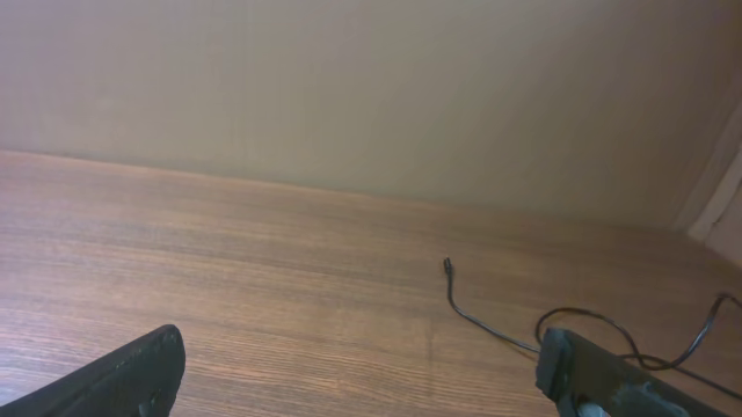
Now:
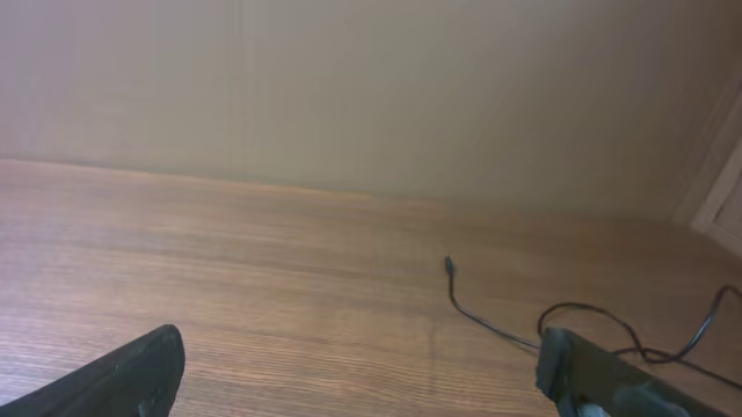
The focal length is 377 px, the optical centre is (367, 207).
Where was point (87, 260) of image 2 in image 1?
[86, 253]
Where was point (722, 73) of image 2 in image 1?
[724, 82]
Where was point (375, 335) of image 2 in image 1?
[373, 335]
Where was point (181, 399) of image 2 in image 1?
[179, 395]
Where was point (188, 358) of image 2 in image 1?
[187, 356]
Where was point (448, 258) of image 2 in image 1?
[447, 260]
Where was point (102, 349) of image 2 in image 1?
[100, 343]
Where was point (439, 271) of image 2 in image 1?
[438, 273]
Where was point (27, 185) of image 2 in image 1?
[27, 178]
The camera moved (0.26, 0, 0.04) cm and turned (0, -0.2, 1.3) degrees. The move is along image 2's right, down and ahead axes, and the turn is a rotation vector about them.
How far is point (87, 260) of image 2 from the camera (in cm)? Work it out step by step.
Same point in image 1: (86, 253)
Lens distortion: small
With the camera's turn undone = (86, 253) rotated by (0, 0.2, -1.3) degrees = (89, 259)
Parallax in x = 89 − 87 = 2 px, too small to triangulate
Depth by eye ≈ 41.0 cm
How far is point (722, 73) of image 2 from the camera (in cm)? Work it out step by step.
Same point in image 1: (724, 82)
Lens distortion: small
With the camera's turn undone = (724, 82) rotated by (0, 0.2, -1.3) degrees = (724, 73)
Parallax in x = 724 − 722 = 2 px, too small to triangulate
Depth by eye ≈ 54.1 cm
